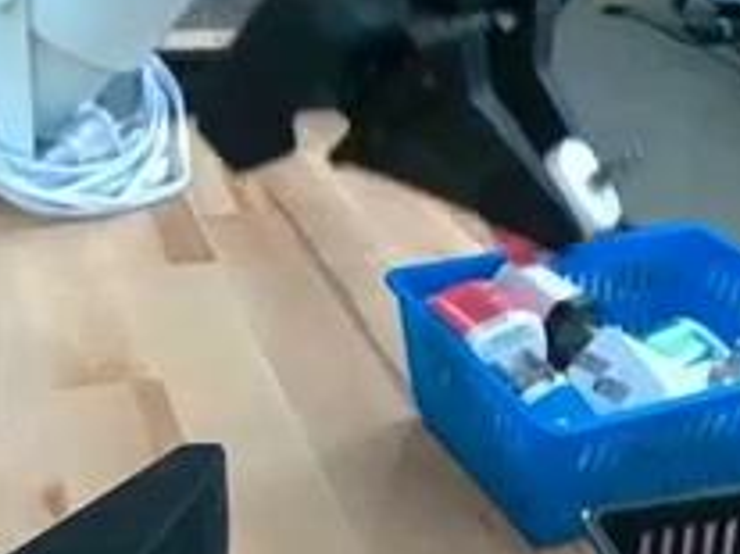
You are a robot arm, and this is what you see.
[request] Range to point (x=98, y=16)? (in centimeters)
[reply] Close to 58.4 cm.
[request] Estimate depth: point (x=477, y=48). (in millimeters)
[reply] Roughly 348 mm.
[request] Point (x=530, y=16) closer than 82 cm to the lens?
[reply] Yep.
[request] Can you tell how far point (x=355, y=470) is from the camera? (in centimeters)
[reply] Estimated at 41.8 cm.
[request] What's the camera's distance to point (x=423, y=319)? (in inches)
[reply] Point (x=423, y=319) sits about 16.0 in away.
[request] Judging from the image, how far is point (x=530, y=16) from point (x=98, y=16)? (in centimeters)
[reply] I'd say 26.3 cm.
